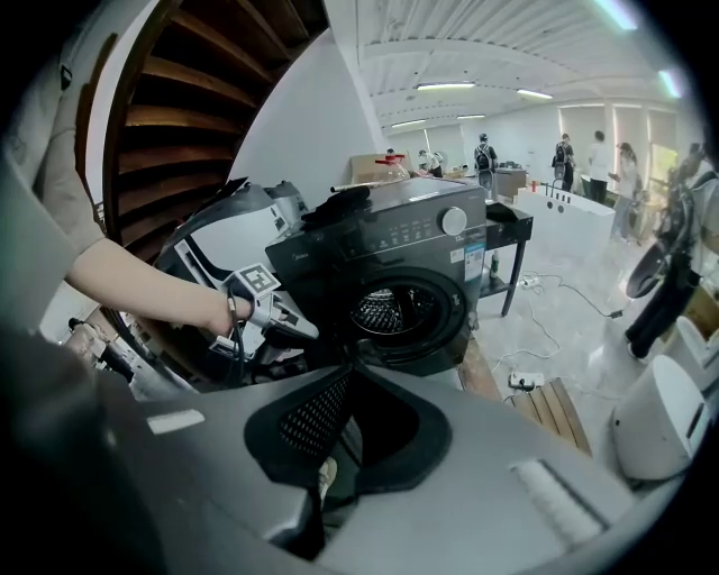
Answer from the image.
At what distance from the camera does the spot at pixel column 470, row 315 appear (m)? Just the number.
0.534

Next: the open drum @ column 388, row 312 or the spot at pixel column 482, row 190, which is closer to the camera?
spot at pixel column 482, row 190

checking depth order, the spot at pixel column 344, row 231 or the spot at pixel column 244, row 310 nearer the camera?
spot at pixel column 244, row 310

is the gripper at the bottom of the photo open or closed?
it looks open at the near end, though the tips seem to come close together.

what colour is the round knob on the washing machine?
white or silver

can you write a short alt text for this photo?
a fisheye view of a dark front-loading washing machine in a bright room, with a curved wooden staircase on the left and people in the background.

